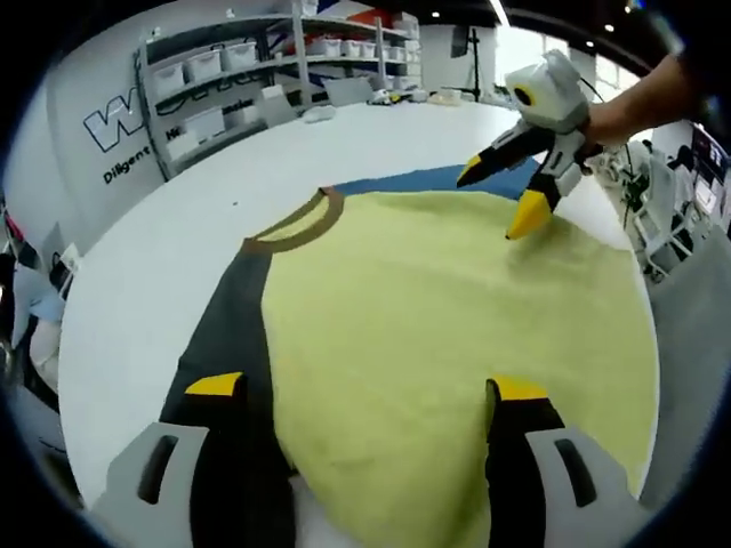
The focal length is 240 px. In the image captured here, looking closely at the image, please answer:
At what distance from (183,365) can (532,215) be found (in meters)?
0.309

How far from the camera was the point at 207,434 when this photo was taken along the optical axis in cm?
5.5

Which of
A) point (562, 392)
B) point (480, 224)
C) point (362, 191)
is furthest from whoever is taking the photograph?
point (362, 191)

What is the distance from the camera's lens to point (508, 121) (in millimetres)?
794

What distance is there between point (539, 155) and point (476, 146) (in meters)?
0.179

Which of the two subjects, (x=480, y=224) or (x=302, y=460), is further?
(x=480, y=224)

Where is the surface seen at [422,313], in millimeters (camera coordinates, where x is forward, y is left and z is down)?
(169, -37, 28)

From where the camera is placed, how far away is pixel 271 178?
1.251 feet

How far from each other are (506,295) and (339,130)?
64.2cm

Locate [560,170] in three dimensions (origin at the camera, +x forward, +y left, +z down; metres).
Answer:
(0.147, -0.164, -0.089)

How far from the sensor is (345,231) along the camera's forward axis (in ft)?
0.787

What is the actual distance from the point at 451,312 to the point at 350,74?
4053mm

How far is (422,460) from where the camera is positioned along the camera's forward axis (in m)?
0.100

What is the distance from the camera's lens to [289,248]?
22.6 centimetres

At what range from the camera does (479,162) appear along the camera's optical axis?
0.833 feet

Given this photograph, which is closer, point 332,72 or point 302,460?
point 302,460

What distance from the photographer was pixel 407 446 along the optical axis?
4.22 inches
